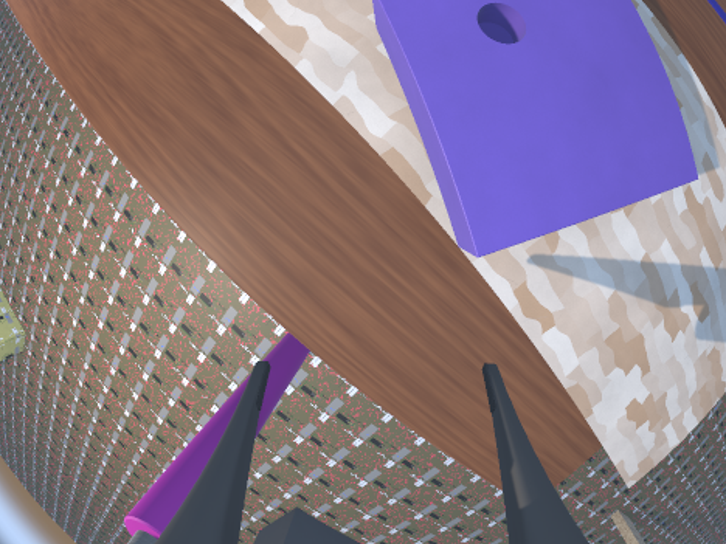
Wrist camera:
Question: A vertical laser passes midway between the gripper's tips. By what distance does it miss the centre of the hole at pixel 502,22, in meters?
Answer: 0.172 m

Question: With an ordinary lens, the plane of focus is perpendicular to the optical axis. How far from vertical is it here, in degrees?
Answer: 78°

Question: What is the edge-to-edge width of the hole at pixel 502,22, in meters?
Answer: 0.026 m

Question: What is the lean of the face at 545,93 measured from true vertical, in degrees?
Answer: 90°

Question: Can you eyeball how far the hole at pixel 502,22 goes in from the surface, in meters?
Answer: 0.022 m

